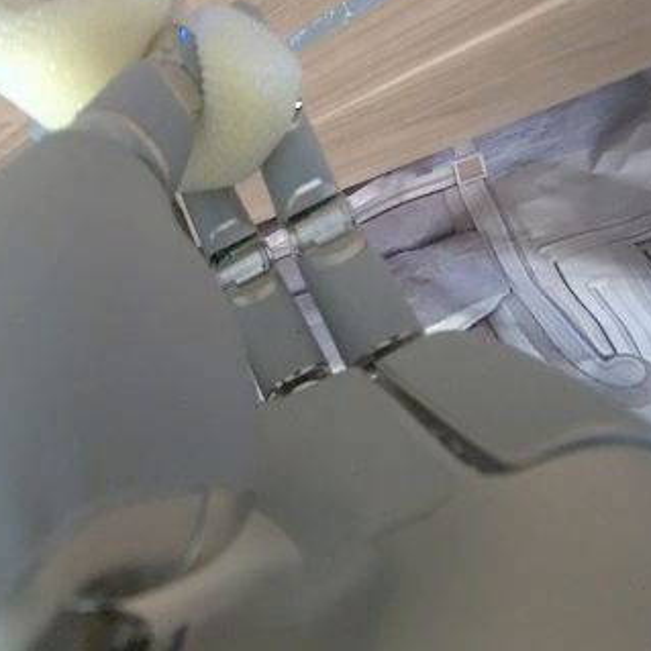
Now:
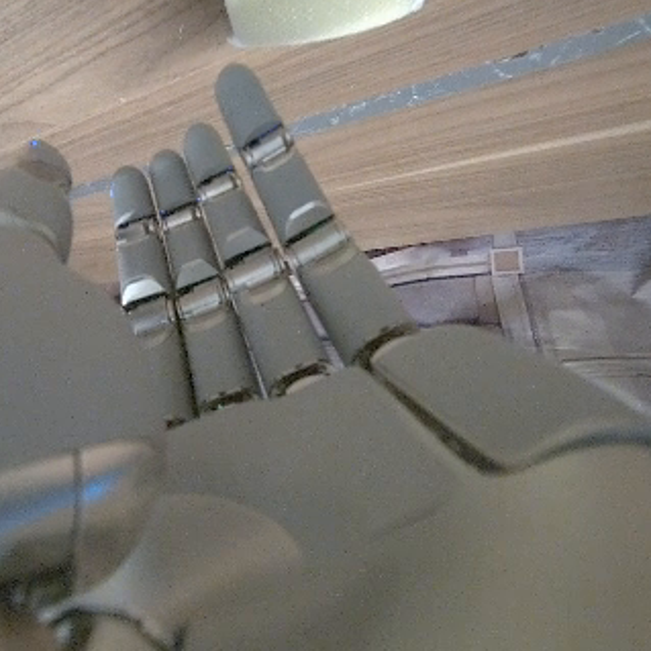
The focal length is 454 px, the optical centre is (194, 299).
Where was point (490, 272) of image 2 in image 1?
[457, 183]
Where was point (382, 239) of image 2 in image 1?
[351, 175]
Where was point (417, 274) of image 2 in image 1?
[389, 202]
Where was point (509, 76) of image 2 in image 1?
out of view
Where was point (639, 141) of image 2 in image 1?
[565, 14]
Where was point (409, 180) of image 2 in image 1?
[361, 105]
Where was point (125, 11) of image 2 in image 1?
out of view
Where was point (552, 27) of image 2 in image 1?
out of view
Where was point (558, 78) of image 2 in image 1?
out of view
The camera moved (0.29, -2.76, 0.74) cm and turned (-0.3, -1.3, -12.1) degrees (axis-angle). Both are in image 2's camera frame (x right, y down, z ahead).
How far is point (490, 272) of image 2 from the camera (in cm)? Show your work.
Same point in image 1: (457, 183)
Lens distortion: small, but non-square pixels can throw off triangulation
Depth by eye ~ 46.1 cm
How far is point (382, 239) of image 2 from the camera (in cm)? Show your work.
Same point in image 1: (351, 175)
Lens distortion: small, but non-square pixels can throw off triangulation
Depth by eye ~ 48.3 cm
